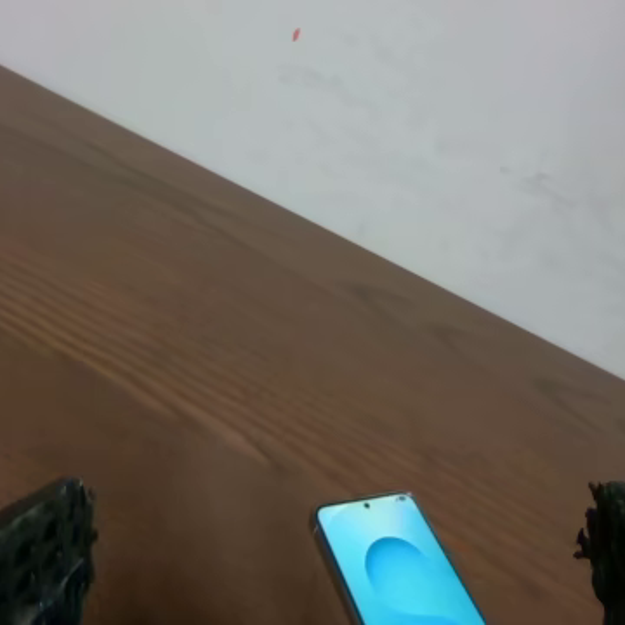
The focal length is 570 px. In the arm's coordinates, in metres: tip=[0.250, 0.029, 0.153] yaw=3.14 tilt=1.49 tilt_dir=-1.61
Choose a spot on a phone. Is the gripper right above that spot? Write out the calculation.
Phone: pixel (400, 587)
Going straight down, the gripper lands: below the picture
Gap right in the picture ≈ 0.105 m
Gap up in the picture ≈ 0.104 m
Picture right, in the arm's axes = (cos(yaw), sin(yaw)) = (cos(3.14), sin(3.14)) = (-1.000, 0.002)
Picture up, in the arm's axes = (-sin(yaw), cos(yaw)) = (-0.002, -1.000)
Move = gap right · picture right + gap up · picture up = 0.105 · (-1.000, 0.002) + 0.104 · (-0.002, -1.000) = (-0.105, -0.104) m
Goal = tip + move = (0.250, 0.029) + (-0.105, -0.104) = (0.145, -0.075) m
Length of the move = √((-0.105)² + (-0.104)²) = 0.148 m
Lined up (within 0.02 m)? 0.148 ≥ 0.02, so no
